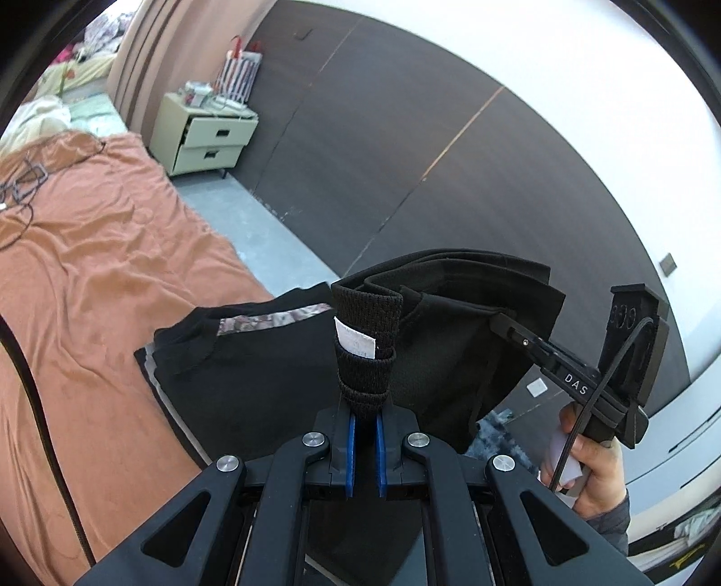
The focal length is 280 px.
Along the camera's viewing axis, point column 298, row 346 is 32.3 centimeters out.
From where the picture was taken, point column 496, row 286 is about 17.3 centimeters away.
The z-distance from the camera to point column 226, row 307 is 30.6 centimeters.
